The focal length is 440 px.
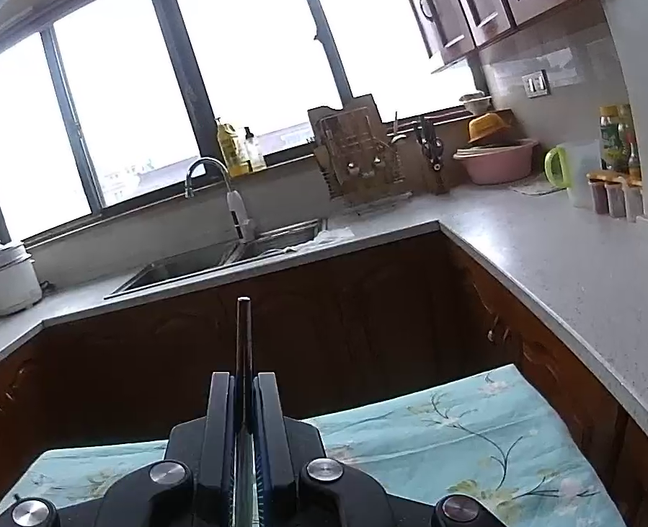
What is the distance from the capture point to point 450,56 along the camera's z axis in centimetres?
148.2

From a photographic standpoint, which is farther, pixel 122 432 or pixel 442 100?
pixel 442 100

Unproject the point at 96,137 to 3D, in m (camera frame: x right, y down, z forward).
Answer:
(-1.131, -0.656, 1.975)

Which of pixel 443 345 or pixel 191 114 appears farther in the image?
pixel 191 114

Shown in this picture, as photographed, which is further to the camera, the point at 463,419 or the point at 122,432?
the point at 122,432

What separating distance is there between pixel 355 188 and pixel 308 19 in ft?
2.963

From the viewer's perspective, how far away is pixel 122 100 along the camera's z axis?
1.938 metres

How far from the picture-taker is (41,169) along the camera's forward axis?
198.2 centimetres

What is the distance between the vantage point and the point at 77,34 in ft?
5.962

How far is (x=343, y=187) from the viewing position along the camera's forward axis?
67.53 inches

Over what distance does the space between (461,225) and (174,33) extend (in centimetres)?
161.3

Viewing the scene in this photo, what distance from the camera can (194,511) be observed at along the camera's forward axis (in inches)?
2.79

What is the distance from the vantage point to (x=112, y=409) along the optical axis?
1.490 m

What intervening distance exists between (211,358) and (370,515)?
1465 millimetres

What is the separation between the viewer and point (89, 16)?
5.896 feet

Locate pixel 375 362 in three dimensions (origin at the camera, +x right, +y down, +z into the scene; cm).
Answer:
(18.1, 33.3, 148.5)

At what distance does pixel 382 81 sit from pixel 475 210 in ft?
3.286
